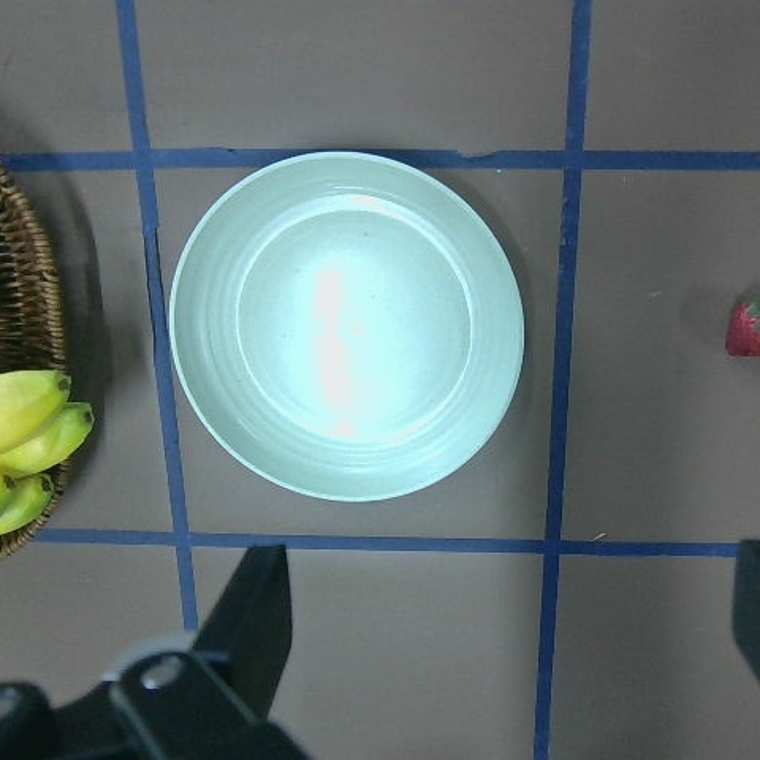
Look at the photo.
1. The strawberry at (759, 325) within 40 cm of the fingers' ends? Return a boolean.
true
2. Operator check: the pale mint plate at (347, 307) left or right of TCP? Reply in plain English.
Left!
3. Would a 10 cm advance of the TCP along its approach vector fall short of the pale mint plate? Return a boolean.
true
